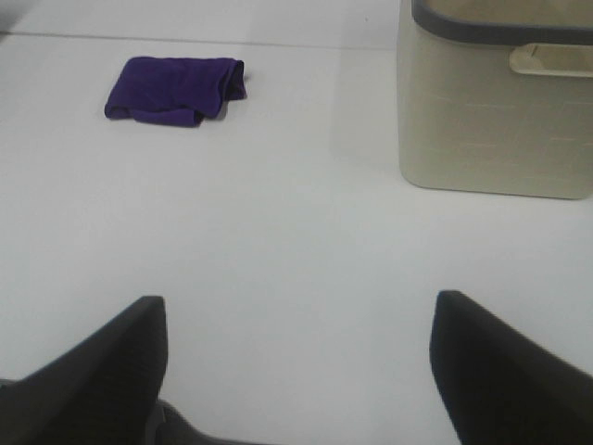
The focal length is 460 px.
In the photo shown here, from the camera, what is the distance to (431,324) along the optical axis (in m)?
0.437

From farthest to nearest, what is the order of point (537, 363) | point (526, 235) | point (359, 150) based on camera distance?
point (359, 150) > point (526, 235) > point (537, 363)

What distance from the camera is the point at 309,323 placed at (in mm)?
437

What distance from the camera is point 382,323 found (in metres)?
0.437

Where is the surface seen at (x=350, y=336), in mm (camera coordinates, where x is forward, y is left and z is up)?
(429, -50, -120)

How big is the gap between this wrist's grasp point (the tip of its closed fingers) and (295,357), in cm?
31.3

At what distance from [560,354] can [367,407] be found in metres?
0.182

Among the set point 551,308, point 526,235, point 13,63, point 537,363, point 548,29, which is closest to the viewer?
point 537,363

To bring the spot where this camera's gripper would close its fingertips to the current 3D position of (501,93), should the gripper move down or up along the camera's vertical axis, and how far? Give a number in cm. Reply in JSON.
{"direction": "up", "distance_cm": 13.6}

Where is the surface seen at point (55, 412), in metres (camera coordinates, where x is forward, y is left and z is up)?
(0.069, 0.036, -0.030)

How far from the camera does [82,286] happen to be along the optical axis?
46.7 centimetres

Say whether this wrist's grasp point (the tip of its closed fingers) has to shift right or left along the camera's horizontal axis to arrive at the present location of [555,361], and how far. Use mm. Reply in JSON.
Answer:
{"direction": "right", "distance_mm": 47}

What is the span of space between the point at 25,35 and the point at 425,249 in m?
0.748

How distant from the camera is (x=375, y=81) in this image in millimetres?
702

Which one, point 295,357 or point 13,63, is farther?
point 13,63

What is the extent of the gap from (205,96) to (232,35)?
0.696ft

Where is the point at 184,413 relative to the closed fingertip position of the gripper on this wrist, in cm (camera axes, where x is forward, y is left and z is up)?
(26.5, 9.2, -13.9)

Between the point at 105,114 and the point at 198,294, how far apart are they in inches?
12.80

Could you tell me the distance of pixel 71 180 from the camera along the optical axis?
0.564 meters

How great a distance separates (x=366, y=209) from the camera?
53.1 cm

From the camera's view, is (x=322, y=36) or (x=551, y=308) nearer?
(x=551, y=308)

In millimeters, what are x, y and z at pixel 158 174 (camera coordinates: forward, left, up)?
(571, 169, 39)

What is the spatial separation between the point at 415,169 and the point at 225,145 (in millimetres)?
244

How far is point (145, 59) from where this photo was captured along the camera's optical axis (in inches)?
27.69

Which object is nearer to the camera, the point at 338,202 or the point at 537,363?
the point at 537,363

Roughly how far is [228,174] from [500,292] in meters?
0.330

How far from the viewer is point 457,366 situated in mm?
105
